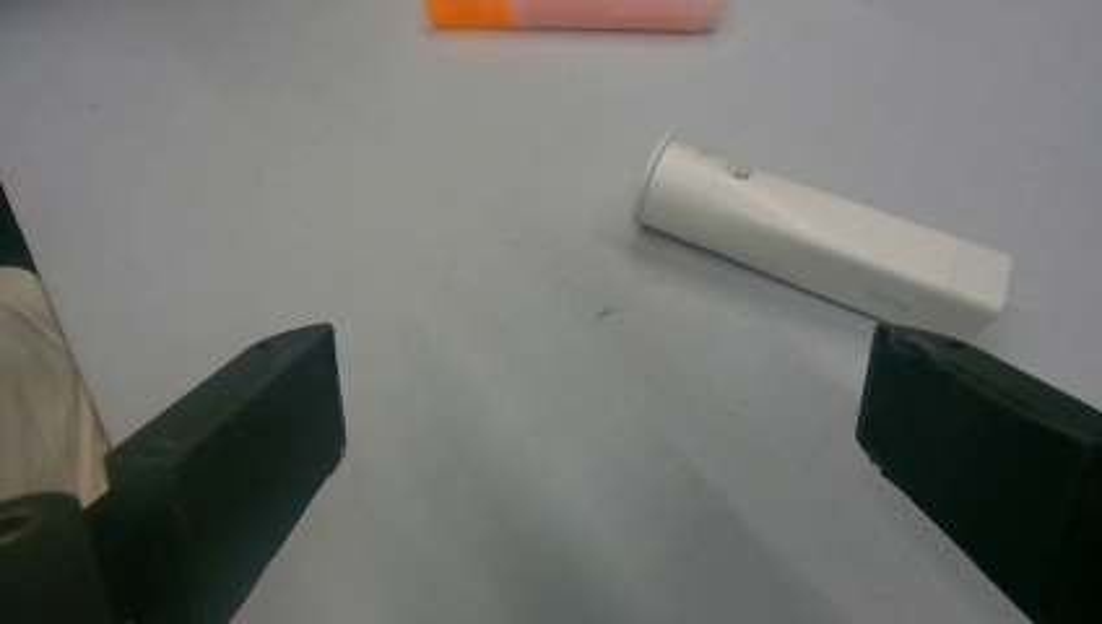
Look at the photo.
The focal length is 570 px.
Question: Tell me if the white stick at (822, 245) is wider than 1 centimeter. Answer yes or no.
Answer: yes

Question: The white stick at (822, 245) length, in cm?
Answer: It's 8.7 centimeters long.

